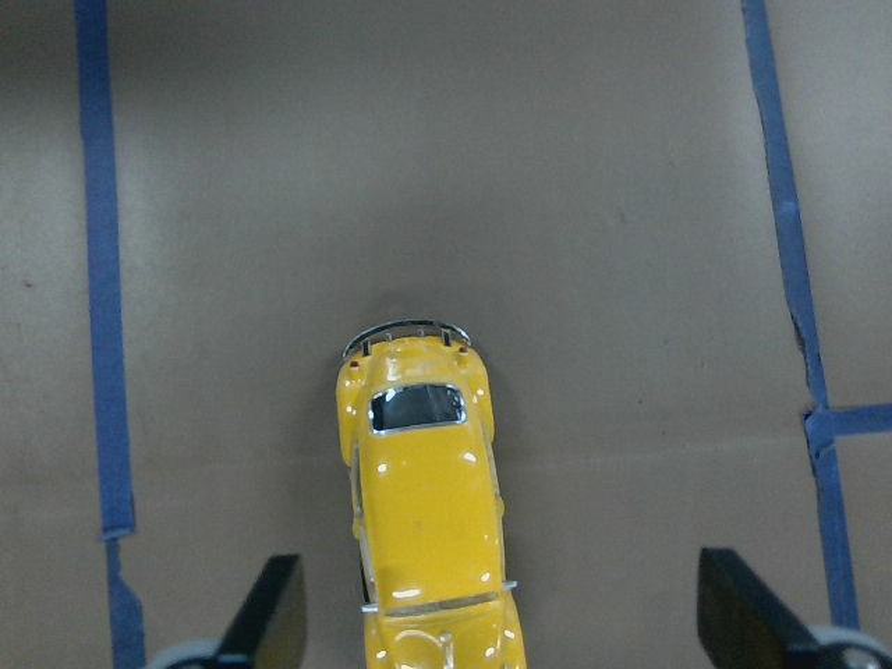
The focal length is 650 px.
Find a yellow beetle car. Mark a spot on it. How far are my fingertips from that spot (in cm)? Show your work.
Where the fingertips would meet: at (496, 567), depth ~ 16.0 cm
Yellow beetle car: at (413, 386), depth ~ 18.9 cm
Forward = object depth - fingertip depth = 18.9 - 16.0 = 2.9 cm
Right of the fingertips ~ -2.2 cm
Down from the fingertips ~ -4.2 cm
Straight-line distance = sqrt(forward**2 + right**2 + down**2) = sqrt(2.9**2 + (-2.2)**2 + (-4.2)**2) = 5.6 cm
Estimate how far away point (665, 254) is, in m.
0.234
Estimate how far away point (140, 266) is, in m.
0.218
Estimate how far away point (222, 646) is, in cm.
11.2
